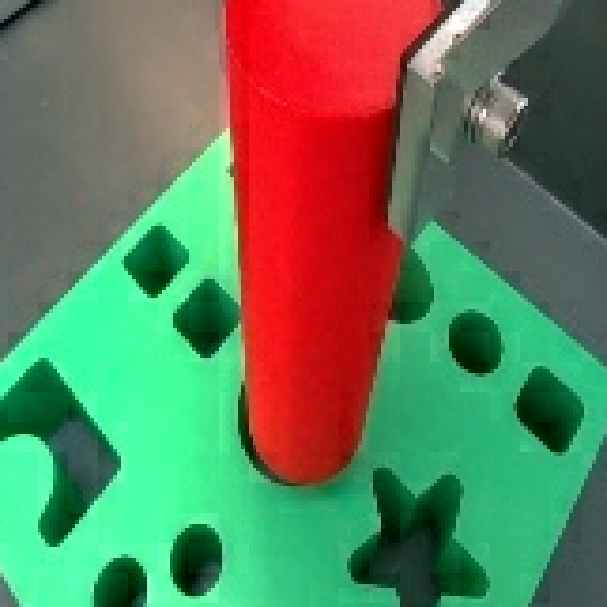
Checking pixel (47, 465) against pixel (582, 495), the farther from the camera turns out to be pixel (582, 495).
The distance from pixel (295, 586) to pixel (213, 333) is 12.2 cm.
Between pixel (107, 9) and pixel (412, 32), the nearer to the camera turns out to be pixel (412, 32).
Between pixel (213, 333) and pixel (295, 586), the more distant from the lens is pixel (213, 333).
